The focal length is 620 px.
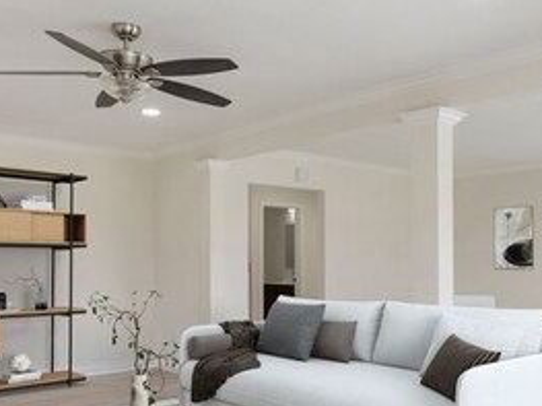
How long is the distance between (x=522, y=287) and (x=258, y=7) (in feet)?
20.2

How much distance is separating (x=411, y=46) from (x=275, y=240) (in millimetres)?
5924

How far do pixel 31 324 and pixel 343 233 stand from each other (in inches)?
152

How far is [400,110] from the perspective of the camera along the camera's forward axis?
172 inches

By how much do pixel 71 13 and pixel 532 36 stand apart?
2445 millimetres

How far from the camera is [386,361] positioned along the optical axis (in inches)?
154

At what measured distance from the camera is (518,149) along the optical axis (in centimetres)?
675

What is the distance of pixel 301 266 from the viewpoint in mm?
8192

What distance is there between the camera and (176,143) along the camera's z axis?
6630 mm

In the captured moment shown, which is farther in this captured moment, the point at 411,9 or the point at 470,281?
the point at 470,281

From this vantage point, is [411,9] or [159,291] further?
[159,291]

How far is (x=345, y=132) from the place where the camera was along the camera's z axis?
485cm

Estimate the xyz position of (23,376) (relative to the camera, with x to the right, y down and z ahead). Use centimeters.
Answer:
(-225, 161, 577)

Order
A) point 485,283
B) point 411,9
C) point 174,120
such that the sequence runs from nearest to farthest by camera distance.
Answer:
point 411,9 → point 174,120 → point 485,283

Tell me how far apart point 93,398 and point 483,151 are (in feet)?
15.8

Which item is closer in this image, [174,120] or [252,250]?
[174,120]

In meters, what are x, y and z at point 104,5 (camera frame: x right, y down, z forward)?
(-0.79, -0.95, 3.17)

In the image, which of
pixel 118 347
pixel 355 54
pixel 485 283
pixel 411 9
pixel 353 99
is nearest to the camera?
pixel 411 9

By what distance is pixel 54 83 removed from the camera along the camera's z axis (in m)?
4.52

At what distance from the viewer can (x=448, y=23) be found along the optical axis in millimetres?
3275

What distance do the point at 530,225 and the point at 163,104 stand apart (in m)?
5.11

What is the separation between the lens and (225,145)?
241 inches

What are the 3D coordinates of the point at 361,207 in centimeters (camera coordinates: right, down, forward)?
(126, 7, 830)
